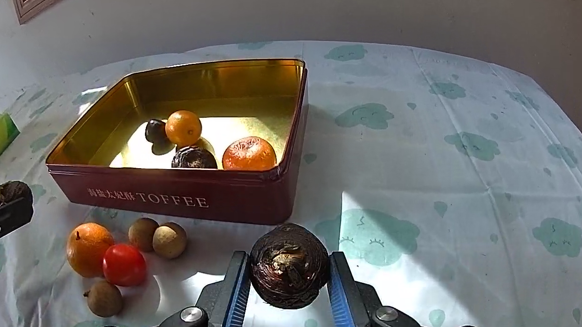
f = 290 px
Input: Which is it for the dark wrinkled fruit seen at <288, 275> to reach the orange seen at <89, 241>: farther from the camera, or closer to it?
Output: farther
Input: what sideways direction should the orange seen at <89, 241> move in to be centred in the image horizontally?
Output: right
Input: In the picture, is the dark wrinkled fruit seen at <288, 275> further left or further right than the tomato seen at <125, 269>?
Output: right
